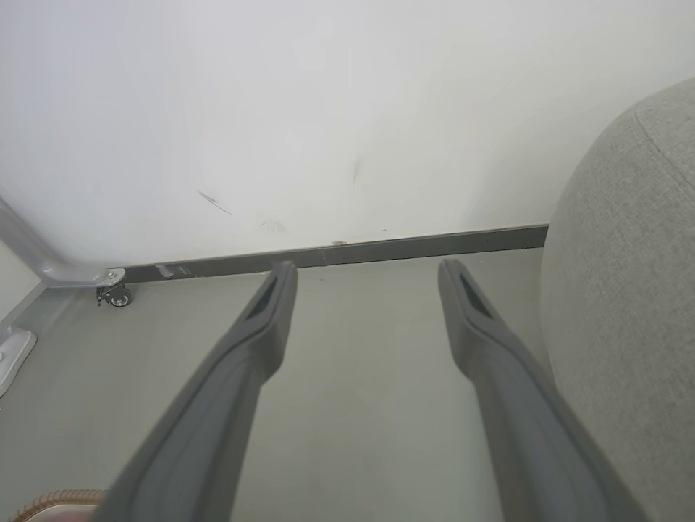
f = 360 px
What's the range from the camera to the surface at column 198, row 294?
720 mm.
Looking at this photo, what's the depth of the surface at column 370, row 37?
406 mm.
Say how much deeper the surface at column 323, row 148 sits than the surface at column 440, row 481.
126 mm.
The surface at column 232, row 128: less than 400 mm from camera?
No.
